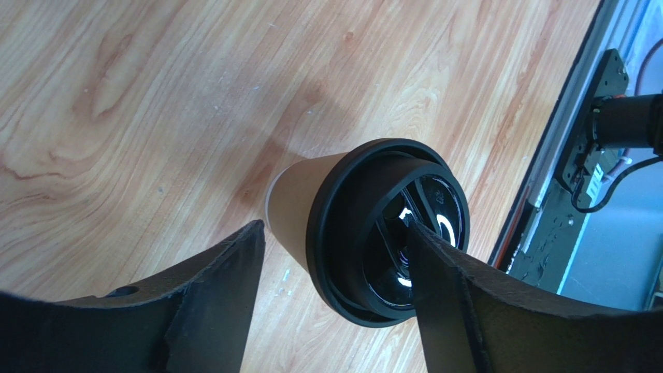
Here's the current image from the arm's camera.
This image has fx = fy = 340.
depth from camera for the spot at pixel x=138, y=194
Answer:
~7.3 inches.
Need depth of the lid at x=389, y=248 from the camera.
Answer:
~5.5 inches.
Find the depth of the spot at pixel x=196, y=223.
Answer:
~8.0 inches.
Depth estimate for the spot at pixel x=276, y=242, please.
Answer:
~9.2 inches.
